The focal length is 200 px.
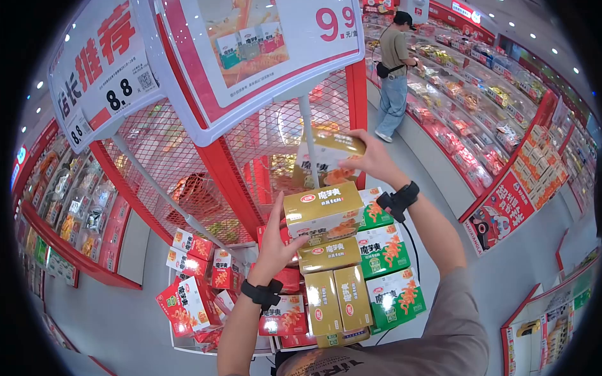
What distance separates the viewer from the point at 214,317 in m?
0.36

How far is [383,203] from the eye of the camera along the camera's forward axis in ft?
1.23

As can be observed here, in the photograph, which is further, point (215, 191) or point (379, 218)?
point (215, 191)

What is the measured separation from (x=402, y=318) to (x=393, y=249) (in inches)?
7.30

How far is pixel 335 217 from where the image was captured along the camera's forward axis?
13.33 inches

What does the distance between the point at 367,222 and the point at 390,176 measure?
0.21 m

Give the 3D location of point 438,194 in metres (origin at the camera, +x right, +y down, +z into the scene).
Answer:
(1.283, 0.050, 1.503)

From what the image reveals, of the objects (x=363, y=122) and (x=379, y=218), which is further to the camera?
(x=379, y=218)

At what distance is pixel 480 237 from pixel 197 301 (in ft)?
6.20

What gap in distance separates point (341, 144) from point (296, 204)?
0.15m

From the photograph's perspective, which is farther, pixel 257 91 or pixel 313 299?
pixel 313 299

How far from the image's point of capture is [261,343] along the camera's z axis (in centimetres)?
57.1

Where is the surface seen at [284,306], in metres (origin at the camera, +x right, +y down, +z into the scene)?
(-0.051, 0.344, 0.496)

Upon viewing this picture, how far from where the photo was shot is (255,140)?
42.1 cm

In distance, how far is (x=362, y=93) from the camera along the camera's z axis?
36.4 cm

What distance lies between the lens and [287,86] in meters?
0.20

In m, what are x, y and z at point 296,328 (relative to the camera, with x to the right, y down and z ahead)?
(-0.020, 0.397, 0.452)

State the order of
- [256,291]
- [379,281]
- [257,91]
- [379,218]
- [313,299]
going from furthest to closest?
[379,218] → [379,281] → [313,299] → [256,291] → [257,91]

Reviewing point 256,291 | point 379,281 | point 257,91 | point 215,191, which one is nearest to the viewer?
point 257,91

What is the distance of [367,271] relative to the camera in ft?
1.42

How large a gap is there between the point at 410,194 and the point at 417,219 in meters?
0.05

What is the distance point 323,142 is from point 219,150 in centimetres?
23.1

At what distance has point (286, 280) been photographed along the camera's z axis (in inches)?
19.53
